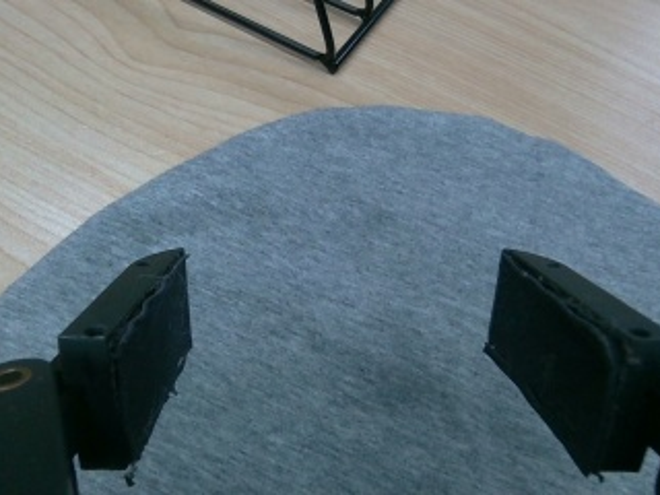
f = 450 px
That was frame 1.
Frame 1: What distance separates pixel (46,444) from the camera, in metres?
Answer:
0.048 m
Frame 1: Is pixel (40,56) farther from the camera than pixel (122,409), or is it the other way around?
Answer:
pixel (40,56)
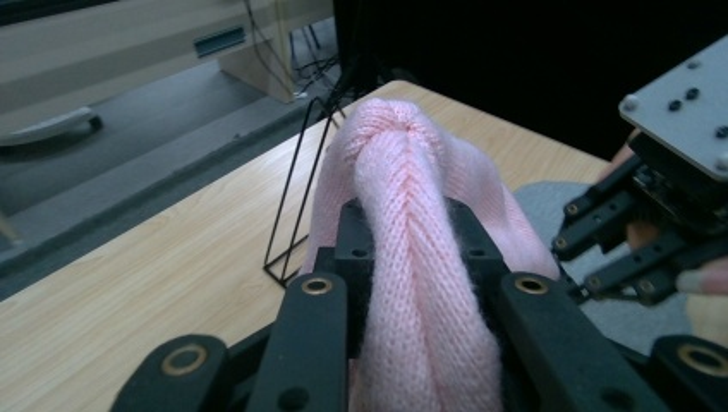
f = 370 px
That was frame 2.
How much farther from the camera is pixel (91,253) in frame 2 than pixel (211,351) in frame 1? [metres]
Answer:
0.313 m
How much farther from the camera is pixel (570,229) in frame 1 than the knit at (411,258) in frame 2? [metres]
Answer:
0.072 m
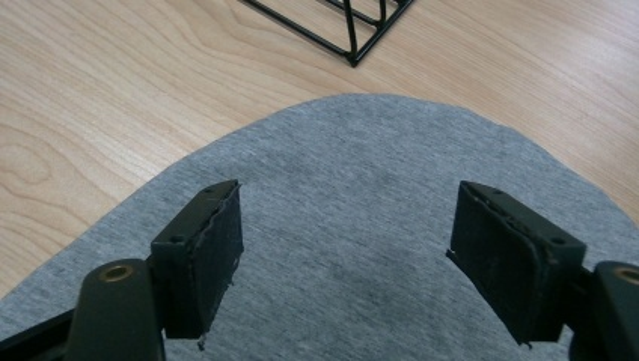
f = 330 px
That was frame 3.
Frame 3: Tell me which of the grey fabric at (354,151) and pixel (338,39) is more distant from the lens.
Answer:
pixel (338,39)
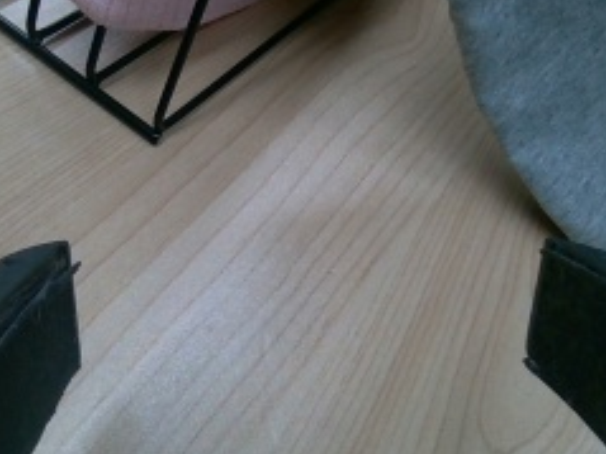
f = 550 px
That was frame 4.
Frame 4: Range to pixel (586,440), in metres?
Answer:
0.169 m
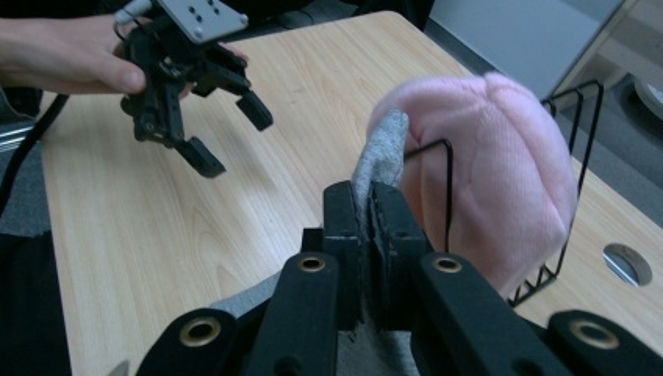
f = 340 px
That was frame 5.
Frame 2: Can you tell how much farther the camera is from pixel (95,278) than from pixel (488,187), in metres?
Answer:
0.270 m
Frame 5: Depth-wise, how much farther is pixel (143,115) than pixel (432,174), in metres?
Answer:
0.045 m
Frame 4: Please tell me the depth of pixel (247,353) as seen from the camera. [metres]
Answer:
0.157 m
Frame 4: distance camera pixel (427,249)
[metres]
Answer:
0.191 m
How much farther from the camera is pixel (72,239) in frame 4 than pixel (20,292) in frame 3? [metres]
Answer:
0.059 m
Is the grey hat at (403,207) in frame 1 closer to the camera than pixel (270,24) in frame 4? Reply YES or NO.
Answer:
YES
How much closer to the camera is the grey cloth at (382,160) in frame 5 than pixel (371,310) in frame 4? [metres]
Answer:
0.061 m
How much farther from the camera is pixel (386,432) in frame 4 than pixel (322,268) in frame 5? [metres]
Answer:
0.087 m
